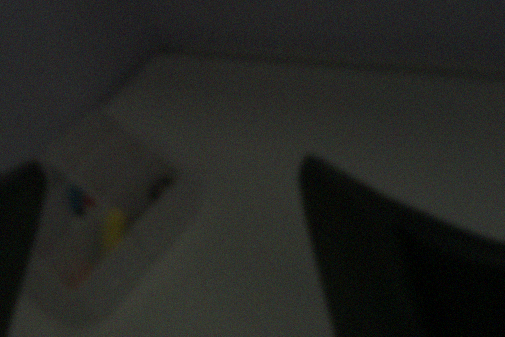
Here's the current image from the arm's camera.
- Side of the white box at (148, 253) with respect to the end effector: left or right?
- Left.
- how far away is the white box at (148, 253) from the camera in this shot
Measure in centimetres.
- 53.5 centimeters.
